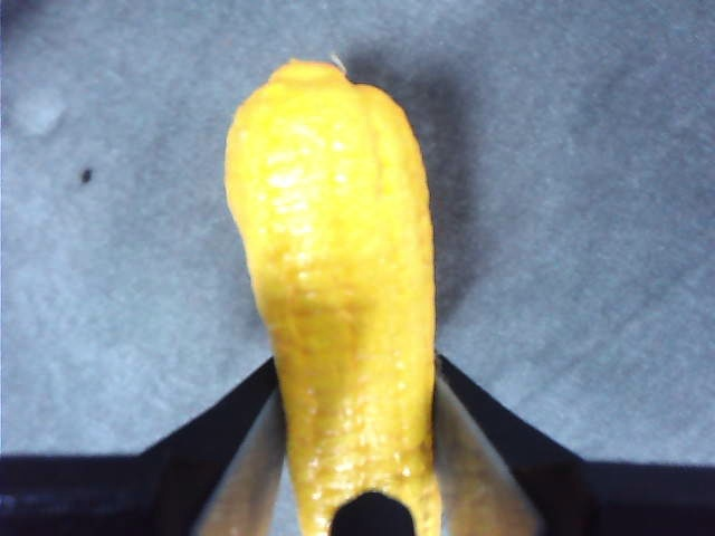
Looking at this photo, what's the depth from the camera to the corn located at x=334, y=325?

9.7cm.

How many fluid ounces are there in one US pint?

16 US fluid ounces

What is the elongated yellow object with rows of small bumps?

It appears to be an ear of corn, possibly a toy one.

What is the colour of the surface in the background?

The surface is grey, with a slight bluish tint.

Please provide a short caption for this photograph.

A yellow ear of corn lies on a plain grey surface near the gripper.

